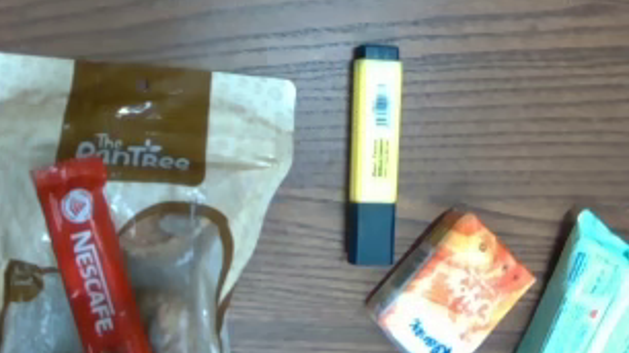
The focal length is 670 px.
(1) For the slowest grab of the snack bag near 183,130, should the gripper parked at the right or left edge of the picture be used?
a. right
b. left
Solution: a
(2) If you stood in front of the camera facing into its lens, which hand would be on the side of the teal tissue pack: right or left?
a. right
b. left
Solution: b
